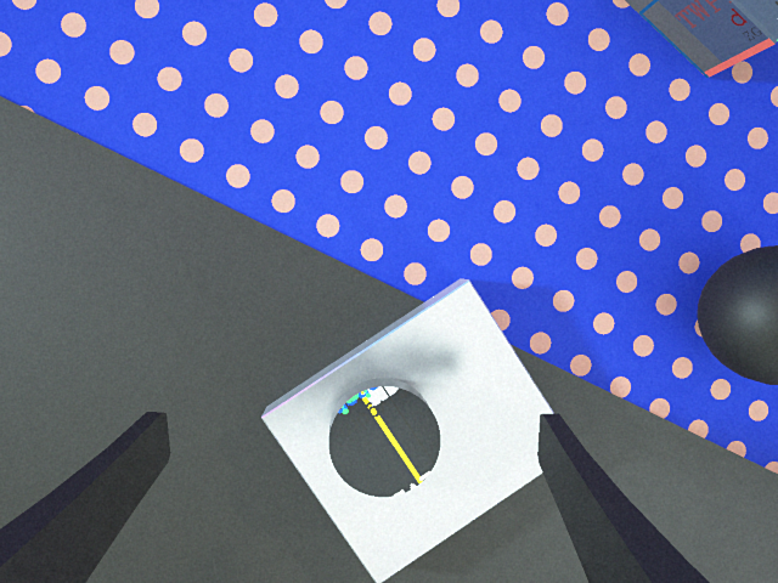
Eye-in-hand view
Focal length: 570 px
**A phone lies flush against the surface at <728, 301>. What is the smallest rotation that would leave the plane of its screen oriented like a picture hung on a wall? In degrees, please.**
15 degrees

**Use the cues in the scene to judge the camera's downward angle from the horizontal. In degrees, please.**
84 degrees

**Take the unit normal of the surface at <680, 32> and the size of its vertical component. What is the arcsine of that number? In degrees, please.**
0 degrees

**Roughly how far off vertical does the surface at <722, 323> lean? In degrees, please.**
13 degrees

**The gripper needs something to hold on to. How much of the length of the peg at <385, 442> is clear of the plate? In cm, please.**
1.2 centimeters

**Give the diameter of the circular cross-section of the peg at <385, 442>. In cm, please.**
3.2 centimeters

